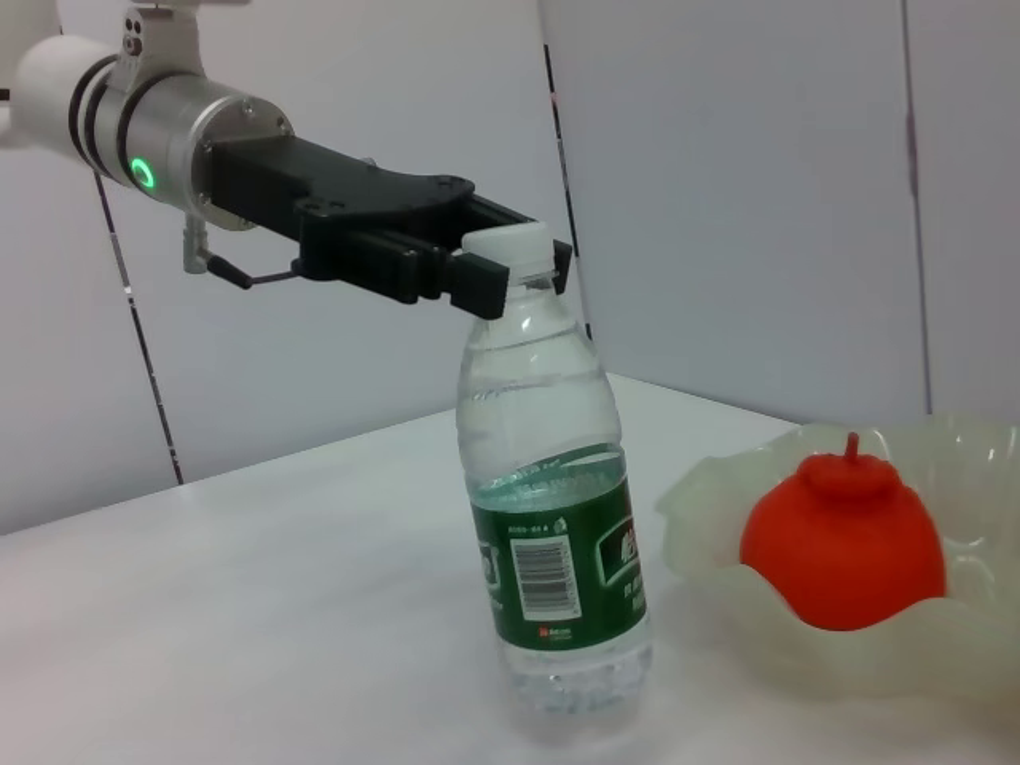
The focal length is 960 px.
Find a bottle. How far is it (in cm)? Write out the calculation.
Location: (536, 407)
Opposite edges: (509, 226), (579, 712)
Size in the image = √((579 − 509)² + (712 − 226)²) = 491 px
True size ≈ 19.6 cm
Distance from the camera = focal length × true size ÷ size in the image = 960 × 19.6 ÷ 491 = 38.3 cm
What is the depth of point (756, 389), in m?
0.77
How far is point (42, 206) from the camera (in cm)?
80.1
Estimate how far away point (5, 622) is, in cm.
62.0
